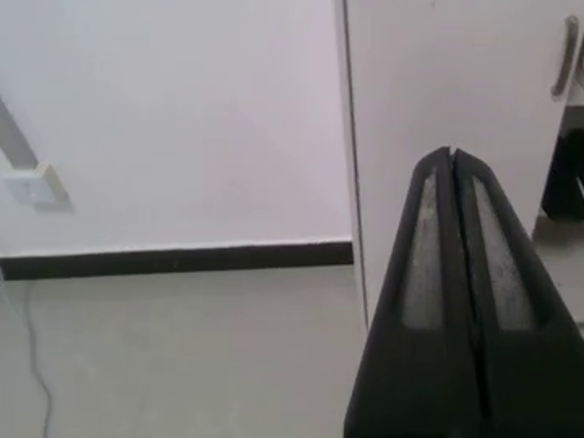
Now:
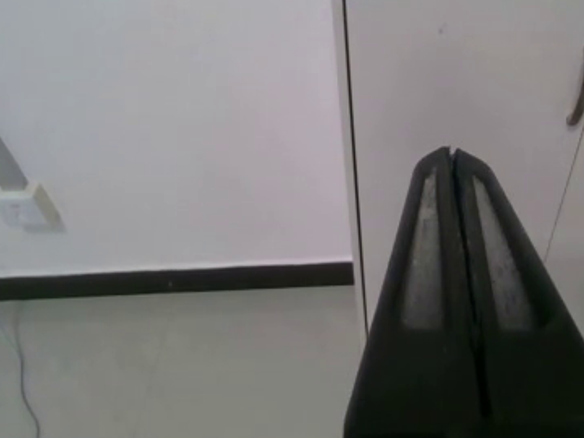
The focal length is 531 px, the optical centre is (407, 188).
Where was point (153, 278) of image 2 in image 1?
[158, 258]
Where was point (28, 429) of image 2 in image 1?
[40, 401]
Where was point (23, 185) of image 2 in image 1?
[34, 165]
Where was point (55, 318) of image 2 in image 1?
[64, 297]
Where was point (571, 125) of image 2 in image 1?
[555, 95]
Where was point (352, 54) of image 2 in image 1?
[351, 25]
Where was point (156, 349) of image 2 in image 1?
[162, 326]
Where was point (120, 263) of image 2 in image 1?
[127, 243]
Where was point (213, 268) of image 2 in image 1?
[217, 248]
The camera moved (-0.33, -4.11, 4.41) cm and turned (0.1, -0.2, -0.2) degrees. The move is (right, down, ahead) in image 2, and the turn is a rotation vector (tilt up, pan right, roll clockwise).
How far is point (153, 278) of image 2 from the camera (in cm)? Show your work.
In image 1: (158, 258)
Lens distortion: small
Without the rotation = (158, 258) rotated by (-0.1, 0.2, 0.2) degrees = (160, 258)
Shift in y = 258 - 278 = -20 px
Pixels from centre = 258 - 188 = 70 px
Depth = (focal length · move down - pixels from centre · move ahead) / shift = (531 · (-4.11) - 70 · 4.41) / (-20) = (-2182.41 - 308.7) / (-20) = -2491.11 / (-20) = 124.6 cm
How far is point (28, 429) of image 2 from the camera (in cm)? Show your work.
In image 1: (40, 401)
Lens distortion: small
Without the rotation = (40, 401) rotated by (-0.1, 0.2, 0.2) degrees = (42, 400)
Shift in y = 400 - 429 = -29 px
Pixels from centre = 400 - 188 = 212 px
Depth = (focal length · move down - pixels from centre · move ahead) / shift = (531 · (-4.11) - 212 · 4.41) / (-29) = (-2182.41 - 934.92) / (-29) = -3117.33 / (-29) = 107.5 cm
